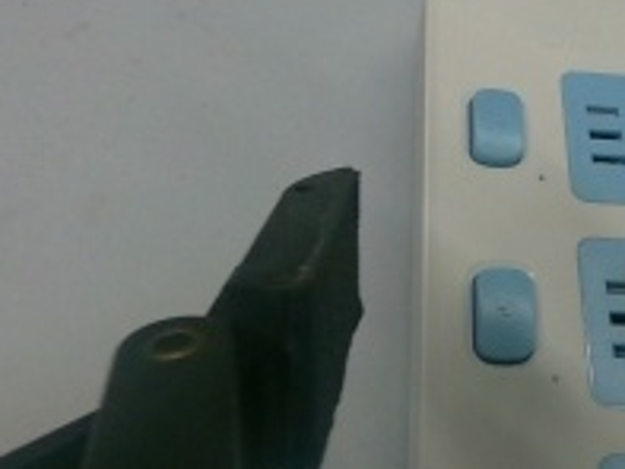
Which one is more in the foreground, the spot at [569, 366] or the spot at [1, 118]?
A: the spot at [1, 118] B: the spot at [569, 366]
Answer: B
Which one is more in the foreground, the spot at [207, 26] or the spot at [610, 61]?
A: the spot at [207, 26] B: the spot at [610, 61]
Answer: B
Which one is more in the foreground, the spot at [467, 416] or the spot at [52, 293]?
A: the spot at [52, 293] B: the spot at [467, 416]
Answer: B
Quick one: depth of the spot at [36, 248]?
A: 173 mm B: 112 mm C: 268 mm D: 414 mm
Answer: A
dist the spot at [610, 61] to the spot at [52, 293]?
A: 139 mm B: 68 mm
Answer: A
